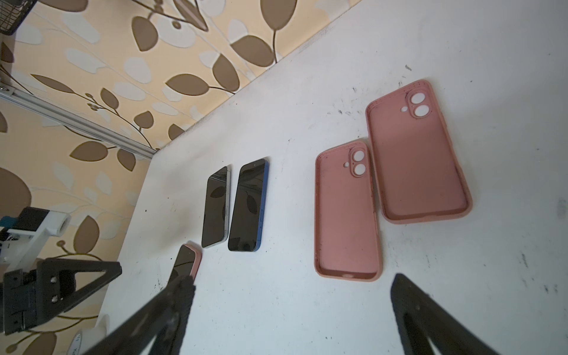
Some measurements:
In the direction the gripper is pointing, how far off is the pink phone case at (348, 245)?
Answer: 0.102 metres
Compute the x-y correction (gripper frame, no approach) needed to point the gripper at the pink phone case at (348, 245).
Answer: 0.066 metres right, 0.081 metres down
